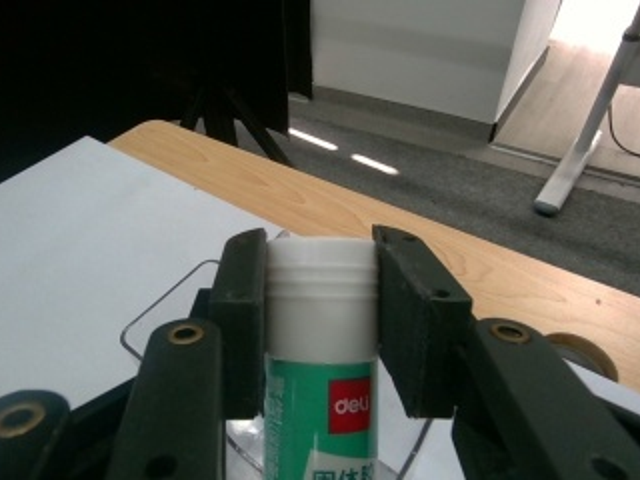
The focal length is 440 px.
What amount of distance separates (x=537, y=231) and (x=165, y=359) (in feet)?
4.61

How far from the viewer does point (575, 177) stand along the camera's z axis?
4.634 feet

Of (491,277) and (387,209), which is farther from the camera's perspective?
(387,209)

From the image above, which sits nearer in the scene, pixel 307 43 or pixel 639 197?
pixel 639 197

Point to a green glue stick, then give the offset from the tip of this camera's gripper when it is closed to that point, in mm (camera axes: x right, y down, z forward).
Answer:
[319, 401], offset (1, 26, -26)

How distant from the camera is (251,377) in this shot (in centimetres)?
7.4

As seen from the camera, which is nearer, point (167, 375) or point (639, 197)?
point (167, 375)

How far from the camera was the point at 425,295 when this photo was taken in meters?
0.08

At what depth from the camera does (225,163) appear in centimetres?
49.7

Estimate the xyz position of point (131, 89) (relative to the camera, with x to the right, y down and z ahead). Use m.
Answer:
(-0.506, -0.405, 1.120)

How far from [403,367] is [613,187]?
1.64m

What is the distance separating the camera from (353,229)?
41.0 cm

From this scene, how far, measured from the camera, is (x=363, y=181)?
1509 mm

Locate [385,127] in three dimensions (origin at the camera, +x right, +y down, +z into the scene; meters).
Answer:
(0.251, -0.444, 1.735)

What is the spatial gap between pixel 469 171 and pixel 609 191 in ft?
1.35

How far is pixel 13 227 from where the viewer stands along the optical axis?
397 millimetres

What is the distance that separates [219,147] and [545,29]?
1759 mm

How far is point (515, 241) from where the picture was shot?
1283 millimetres
